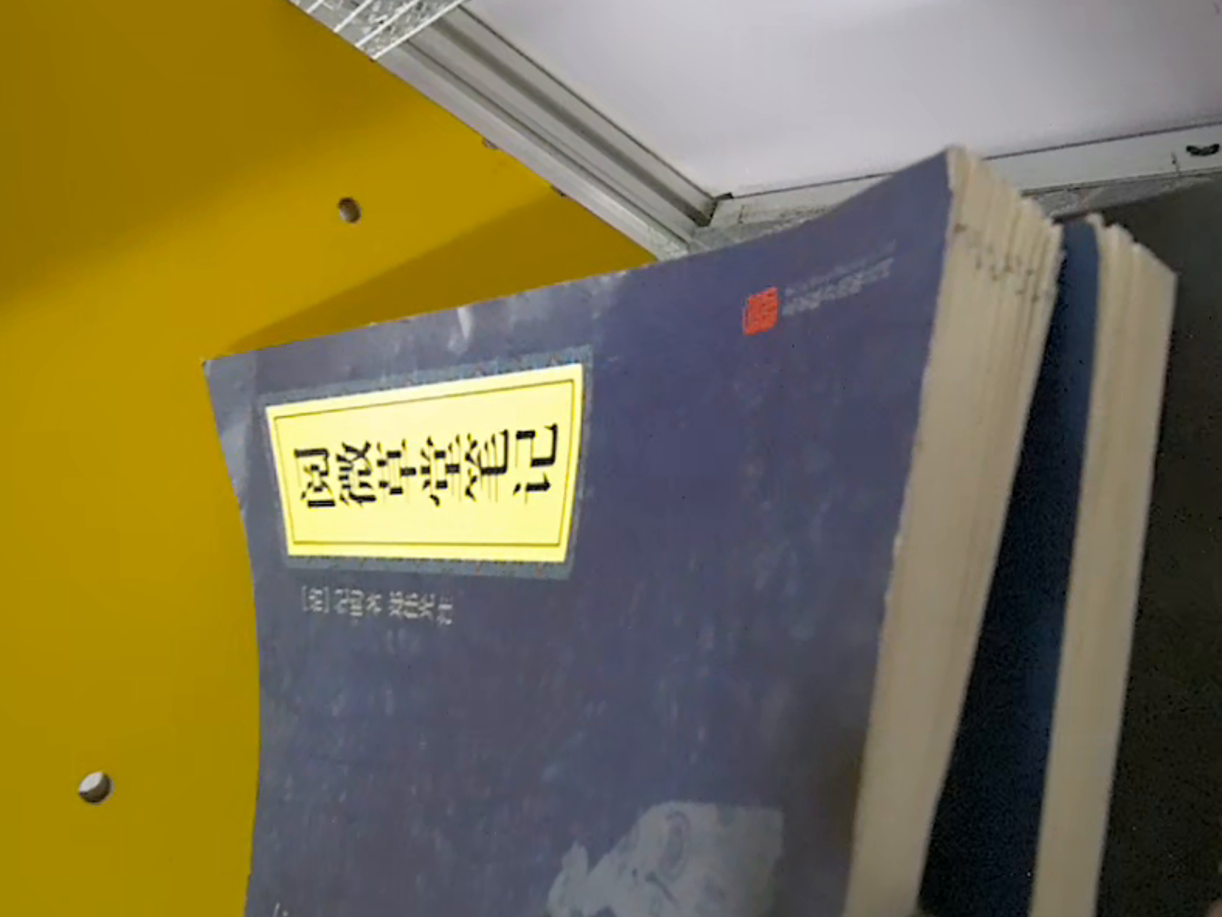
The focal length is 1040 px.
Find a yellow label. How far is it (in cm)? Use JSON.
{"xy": [430, 470], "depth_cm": 18.2}
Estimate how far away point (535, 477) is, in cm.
16.0
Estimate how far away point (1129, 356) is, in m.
0.114
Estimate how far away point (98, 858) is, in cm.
20.3
